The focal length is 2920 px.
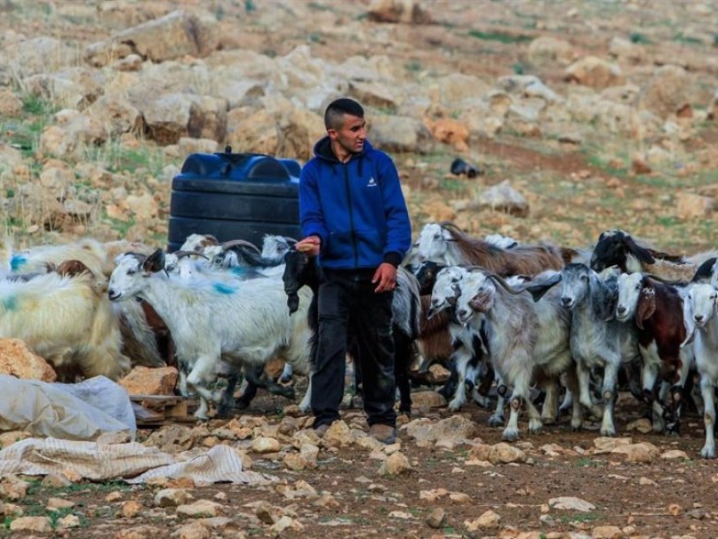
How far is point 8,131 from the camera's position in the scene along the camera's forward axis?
36.8 m

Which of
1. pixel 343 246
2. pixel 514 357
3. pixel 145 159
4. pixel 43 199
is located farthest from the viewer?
pixel 145 159

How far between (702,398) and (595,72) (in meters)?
56.7

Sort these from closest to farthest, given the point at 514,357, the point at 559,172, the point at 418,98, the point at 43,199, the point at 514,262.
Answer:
the point at 514,357 < the point at 514,262 < the point at 43,199 < the point at 559,172 < the point at 418,98

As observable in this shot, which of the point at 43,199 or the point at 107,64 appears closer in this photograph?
the point at 43,199

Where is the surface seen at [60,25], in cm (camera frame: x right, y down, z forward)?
(-611, -500, 5992)

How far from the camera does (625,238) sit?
23293 millimetres

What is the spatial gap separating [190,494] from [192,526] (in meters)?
1.57

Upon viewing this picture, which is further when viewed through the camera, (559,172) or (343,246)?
(559,172)

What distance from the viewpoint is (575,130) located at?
56375 mm

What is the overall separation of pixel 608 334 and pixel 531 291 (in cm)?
65

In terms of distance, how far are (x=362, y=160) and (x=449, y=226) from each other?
908 cm

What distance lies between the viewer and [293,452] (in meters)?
15.5

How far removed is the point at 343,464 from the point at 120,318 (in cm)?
616

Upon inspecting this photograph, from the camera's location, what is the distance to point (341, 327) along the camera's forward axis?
16.6 metres

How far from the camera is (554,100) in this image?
209 feet

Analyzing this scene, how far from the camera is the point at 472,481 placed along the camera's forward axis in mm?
14838

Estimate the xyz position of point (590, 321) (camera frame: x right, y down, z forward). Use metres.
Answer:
(1.58, 0.36, 19.99)

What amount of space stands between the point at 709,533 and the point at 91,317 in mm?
7941

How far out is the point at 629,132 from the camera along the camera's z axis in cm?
5891

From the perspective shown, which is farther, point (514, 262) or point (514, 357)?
point (514, 262)

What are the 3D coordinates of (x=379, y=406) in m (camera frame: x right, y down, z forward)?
(0.12, 0.80, 16.96)

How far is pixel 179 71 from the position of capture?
1945 inches
